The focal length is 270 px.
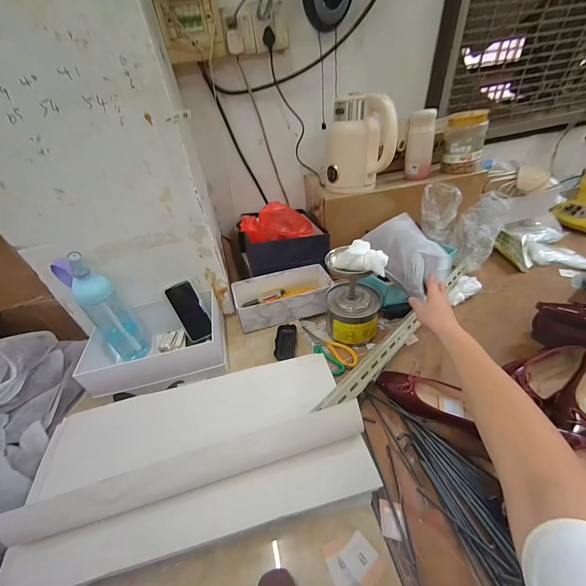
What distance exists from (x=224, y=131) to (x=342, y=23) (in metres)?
0.411

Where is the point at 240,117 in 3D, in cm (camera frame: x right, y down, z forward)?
(-15.8, -52.0, 80.9)

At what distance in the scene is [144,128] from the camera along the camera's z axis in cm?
49.4

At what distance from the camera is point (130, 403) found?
549 mm

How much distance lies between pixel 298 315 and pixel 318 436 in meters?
0.381

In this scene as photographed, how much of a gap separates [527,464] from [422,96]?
3.428 ft

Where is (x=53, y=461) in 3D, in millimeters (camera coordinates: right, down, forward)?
(-423, 298, 459)

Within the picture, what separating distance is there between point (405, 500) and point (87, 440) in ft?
1.877

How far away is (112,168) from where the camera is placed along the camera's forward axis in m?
0.518

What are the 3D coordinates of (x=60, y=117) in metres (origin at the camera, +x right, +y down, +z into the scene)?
(-0.398, -0.298, 0.453)

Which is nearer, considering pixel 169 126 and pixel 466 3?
pixel 169 126

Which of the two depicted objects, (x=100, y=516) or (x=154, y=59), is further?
(x=154, y=59)

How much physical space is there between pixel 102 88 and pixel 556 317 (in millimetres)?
1061

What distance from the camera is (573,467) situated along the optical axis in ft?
0.828

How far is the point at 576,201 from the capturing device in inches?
42.97

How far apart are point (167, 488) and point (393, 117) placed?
86.8 cm

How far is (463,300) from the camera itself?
0.795 metres

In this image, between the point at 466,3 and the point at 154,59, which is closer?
the point at 154,59

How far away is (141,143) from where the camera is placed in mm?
506

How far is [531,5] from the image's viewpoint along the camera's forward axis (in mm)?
852

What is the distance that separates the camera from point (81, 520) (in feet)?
1.249

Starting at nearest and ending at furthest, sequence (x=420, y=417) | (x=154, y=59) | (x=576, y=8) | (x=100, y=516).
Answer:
(x=100, y=516)
(x=154, y=59)
(x=420, y=417)
(x=576, y=8)

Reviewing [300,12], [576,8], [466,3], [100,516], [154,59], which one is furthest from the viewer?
[576,8]
